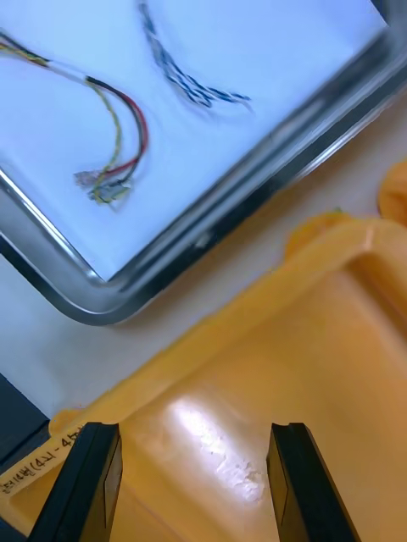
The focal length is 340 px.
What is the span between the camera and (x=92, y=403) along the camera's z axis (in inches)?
7.67

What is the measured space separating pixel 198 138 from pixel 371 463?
0.263 metres

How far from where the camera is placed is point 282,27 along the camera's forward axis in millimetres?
169

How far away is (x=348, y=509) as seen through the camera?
0.266 metres

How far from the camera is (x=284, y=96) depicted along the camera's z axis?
0.588 ft

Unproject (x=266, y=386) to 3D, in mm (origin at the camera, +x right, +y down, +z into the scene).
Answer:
(51, 83, 240)

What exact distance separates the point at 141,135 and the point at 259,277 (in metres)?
0.114

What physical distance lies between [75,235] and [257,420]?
0.188m

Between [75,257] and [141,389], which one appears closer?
[141,389]

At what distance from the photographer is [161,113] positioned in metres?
0.192

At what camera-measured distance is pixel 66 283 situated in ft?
0.701

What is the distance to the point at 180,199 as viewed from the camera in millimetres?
206

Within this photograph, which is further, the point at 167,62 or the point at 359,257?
the point at 167,62

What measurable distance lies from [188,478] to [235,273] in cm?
18.6

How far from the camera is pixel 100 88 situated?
0.192 meters

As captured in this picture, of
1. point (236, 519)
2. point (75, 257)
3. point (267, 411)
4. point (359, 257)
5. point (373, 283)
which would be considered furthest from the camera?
point (236, 519)

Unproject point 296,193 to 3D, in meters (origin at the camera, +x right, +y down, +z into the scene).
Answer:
(0.059, -0.046, 0.198)

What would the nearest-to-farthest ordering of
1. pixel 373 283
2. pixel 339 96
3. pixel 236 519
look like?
1. pixel 339 96
2. pixel 373 283
3. pixel 236 519

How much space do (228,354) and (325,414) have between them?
8.4 cm

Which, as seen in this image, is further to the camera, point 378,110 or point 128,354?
point 128,354

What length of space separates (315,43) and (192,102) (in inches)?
2.70

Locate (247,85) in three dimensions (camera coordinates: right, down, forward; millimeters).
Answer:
(28, -100, 180)

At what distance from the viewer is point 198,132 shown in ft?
0.630
